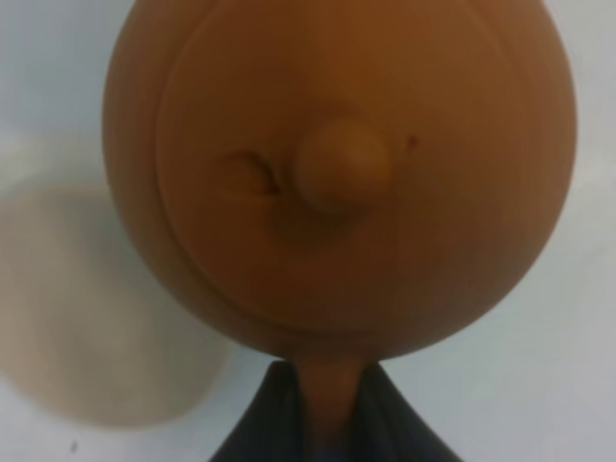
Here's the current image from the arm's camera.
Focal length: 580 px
<question>Going by depth from the camera, is the spot at (x=96, y=390) the nearer one relative to the spot at (x=75, y=142)? Answer yes or no.</question>
<answer>no</answer>
<question>Going by depth from the camera, is the spot at (x=15, y=292) the nearer one relative to the spot at (x=57, y=97)? Answer yes or no.</question>
<answer>no</answer>
<question>Going by depth from the camera, is the spot at (x=7, y=44) the nearer one relative to the spot at (x=73, y=295)? Answer yes or no.</question>
<answer>yes</answer>
<question>Determine whether the spot at (x=521, y=423) is located at a distance greater than 17 inches from the camera. Answer yes or no.</question>
<answer>no</answer>
